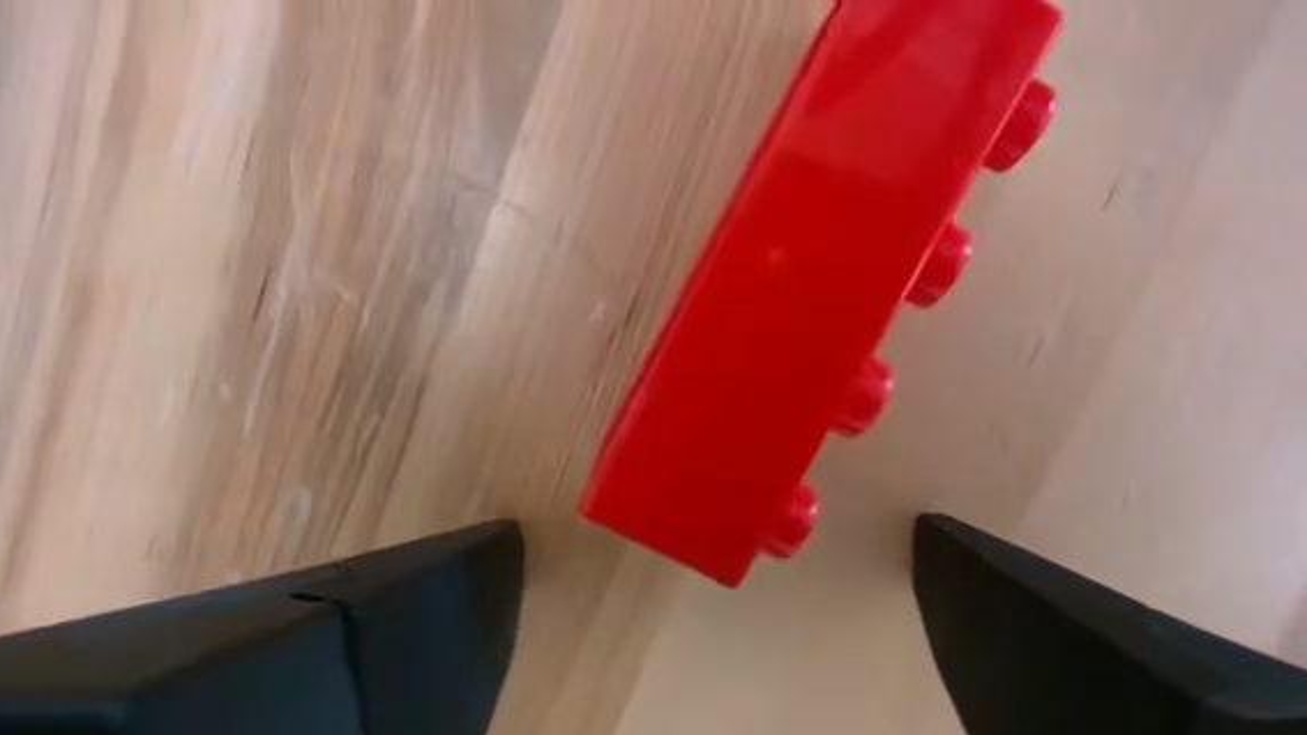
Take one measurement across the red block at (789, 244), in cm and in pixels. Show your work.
Actual size ≈ 2.1 cm
Endpoints: (725, 211), (901, 303)
Size in pixels = √((901 − 725)² + (303 − 211)²) = 199 px
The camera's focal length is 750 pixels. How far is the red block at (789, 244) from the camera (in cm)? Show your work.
Depth = focal length × actual size ÷ size in pixels = 750 × 2.1 ÷ 199 = 7.9 cm
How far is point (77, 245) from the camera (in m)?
0.101
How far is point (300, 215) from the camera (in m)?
0.101
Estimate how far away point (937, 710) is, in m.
0.112
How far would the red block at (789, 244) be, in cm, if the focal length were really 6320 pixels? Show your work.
Depth = focal length × actual size ÷ size in pixels = 6320 × 2.1 ÷ 199 = 66.7 cm
